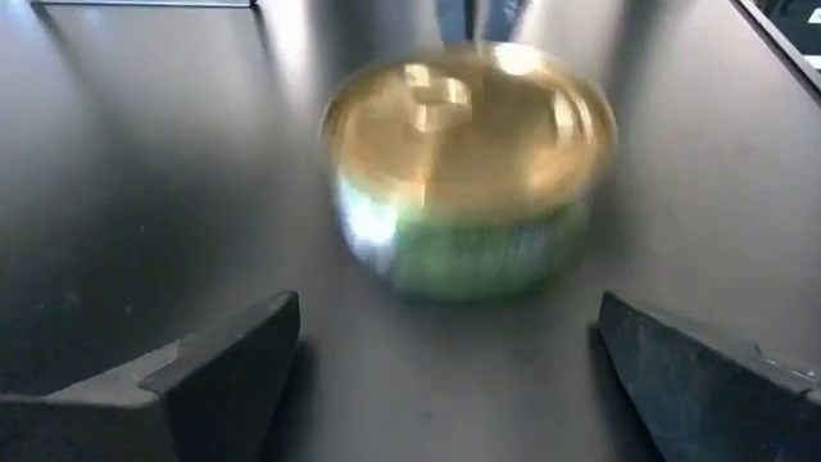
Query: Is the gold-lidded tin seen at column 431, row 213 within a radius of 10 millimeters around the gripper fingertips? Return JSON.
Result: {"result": false}
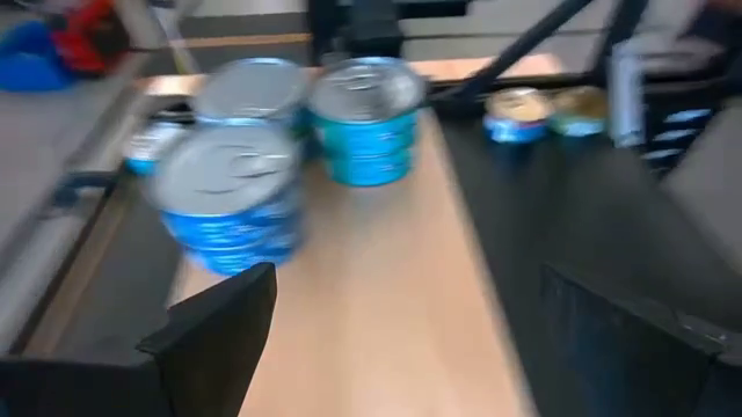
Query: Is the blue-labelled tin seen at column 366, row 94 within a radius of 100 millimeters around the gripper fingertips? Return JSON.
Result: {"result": false}
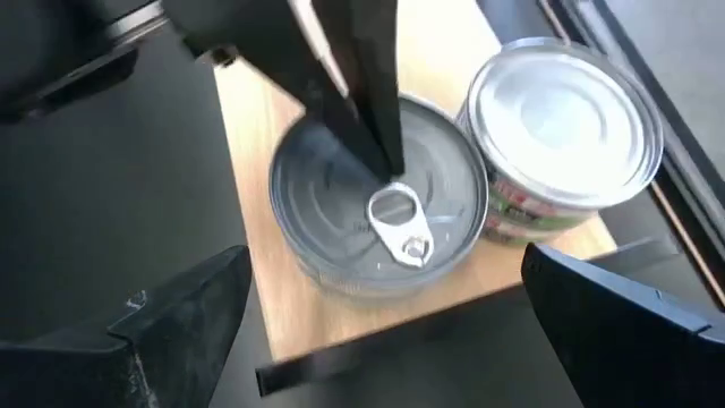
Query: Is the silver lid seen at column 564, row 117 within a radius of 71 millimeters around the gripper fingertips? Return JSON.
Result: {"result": false}
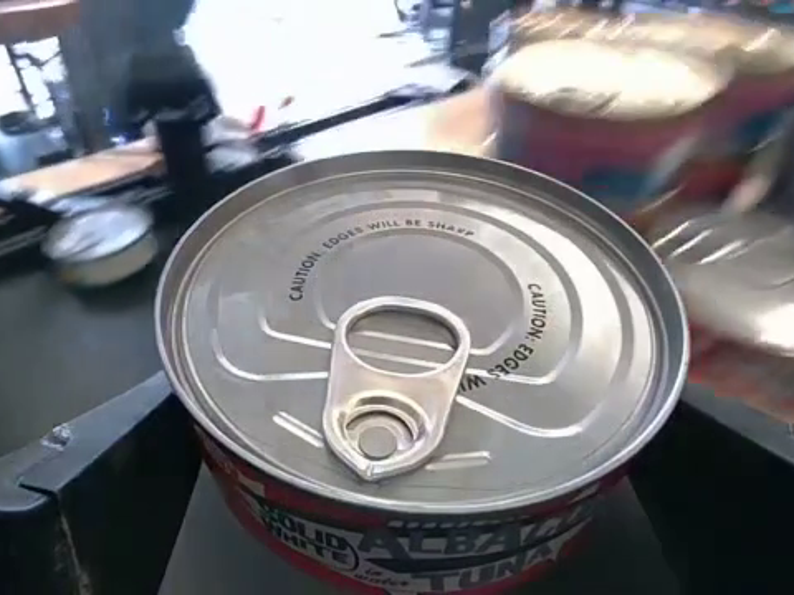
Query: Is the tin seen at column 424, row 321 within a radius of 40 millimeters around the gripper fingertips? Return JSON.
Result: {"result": true}
